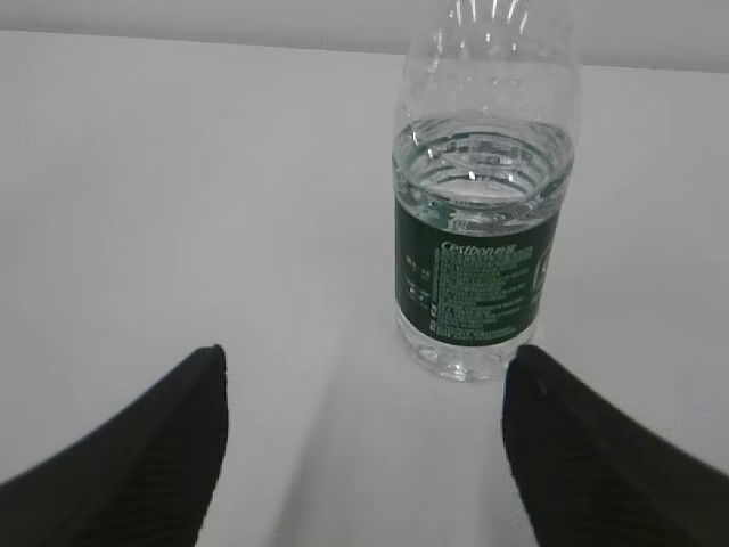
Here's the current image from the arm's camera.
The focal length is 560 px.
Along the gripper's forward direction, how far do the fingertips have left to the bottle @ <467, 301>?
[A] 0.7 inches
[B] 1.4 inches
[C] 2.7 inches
[C]
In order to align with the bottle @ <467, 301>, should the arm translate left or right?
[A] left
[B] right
[B]
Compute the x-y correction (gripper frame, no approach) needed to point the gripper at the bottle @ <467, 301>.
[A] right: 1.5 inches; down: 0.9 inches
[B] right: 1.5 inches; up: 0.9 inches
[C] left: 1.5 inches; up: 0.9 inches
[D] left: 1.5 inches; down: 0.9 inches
[A]
